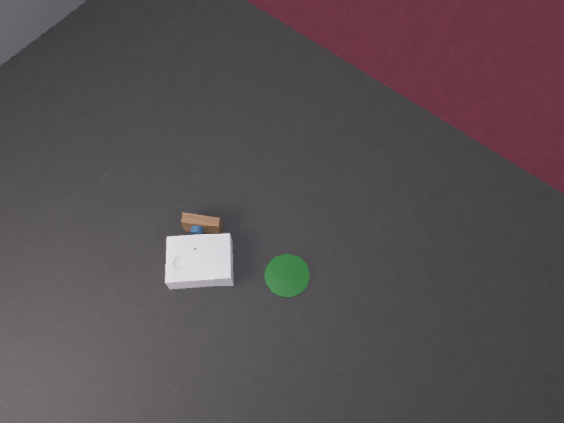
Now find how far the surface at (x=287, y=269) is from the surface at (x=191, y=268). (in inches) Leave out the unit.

8

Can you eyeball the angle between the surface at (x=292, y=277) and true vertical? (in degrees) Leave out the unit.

90

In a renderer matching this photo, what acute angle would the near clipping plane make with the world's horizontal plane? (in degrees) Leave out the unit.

25

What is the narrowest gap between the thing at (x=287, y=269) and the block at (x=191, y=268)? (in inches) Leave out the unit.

3

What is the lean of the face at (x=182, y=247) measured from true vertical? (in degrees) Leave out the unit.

90

